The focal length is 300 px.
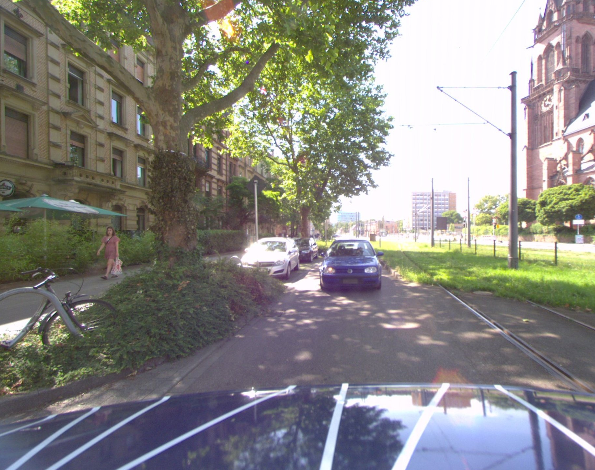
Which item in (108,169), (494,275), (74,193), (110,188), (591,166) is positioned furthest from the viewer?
(591,166)

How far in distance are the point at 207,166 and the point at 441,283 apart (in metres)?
31.6

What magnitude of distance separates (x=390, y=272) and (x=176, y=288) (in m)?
8.24

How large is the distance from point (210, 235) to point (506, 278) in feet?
58.0

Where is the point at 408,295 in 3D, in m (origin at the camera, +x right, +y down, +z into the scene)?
(3.03, 1.64, 7.63)

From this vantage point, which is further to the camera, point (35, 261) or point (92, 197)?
point (92, 197)

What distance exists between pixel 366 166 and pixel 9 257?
63.6ft

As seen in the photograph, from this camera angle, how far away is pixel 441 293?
7.67 metres

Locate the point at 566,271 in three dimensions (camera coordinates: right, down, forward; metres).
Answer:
(10.30, 1.41, 9.83)

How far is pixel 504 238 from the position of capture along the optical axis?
51086 mm

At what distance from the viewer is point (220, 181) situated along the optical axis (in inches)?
1478

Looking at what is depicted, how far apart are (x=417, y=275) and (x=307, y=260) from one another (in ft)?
25.0

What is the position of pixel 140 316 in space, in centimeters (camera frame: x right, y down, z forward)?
(-213, 114, 459)

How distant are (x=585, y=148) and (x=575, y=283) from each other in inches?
2442

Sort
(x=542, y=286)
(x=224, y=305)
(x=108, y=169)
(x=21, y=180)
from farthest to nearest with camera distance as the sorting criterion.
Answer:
1. (x=108, y=169)
2. (x=21, y=180)
3. (x=542, y=286)
4. (x=224, y=305)

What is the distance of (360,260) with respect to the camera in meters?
8.67

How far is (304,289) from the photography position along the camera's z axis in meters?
9.37

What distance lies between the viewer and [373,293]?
815cm

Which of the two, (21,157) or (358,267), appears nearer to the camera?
(358,267)

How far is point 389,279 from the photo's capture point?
34.3 feet

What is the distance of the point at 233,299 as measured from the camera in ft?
19.0

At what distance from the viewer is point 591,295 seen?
588 centimetres

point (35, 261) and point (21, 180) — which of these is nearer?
point (35, 261)
